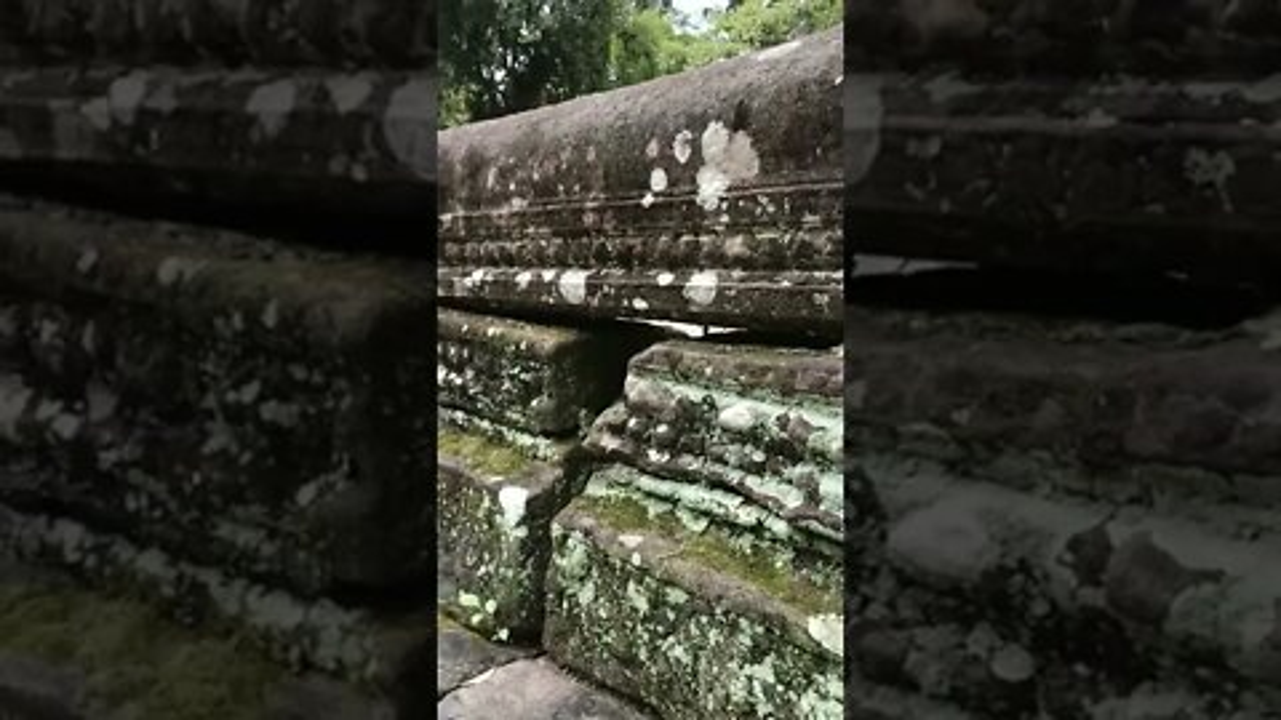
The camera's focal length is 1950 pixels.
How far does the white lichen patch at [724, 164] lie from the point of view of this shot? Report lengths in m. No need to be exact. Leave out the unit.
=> 2.9
